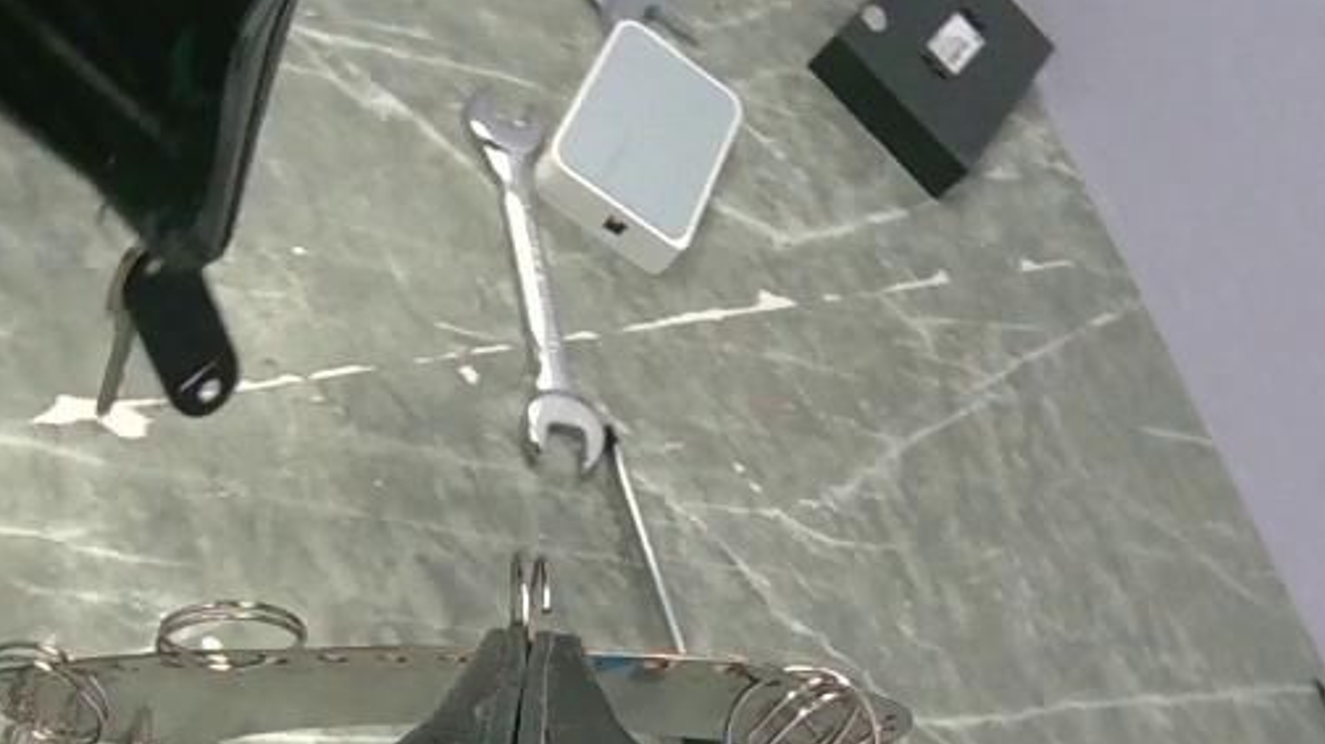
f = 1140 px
(1) Is the white box at (x=632, y=159) too big across to fit between gripper fingers set to 10 cm? Yes or no?
Solution: no
(2) Measured from the camera's view, what's the offset of the wrench at (x=508, y=140) from the white box at (x=632, y=159) in left/right, up/down and forward/back? Use centimetres. A rough figure will do.
Solution: left: 5 cm, up: 1 cm and back: 0 cm
